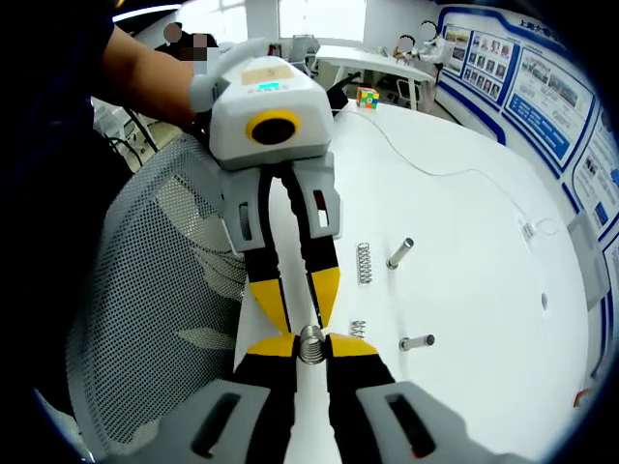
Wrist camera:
* **the point at (230, 181) distance from lens:** 5.1 inches
* **which farther the point at (271, 313) vs the table at pixel (464, 291):** the table at pixel (464, 291)
* **distance from the spare spring at pixel (365, 264) to the point at (379, 328):** 3.3 inches
* **the point at (294, 246) depth (from camera):** 10.6 inches
* **distance camera to the spare spring at pixel (365, 264):** 10.0 inches
* **camera depth of the point at (191, 91):** 3.2 inches
* **lens-to-point at (427, 237) distance:** 11.0 inches
* **the point at (379, 328) depth:** 8.4 inches
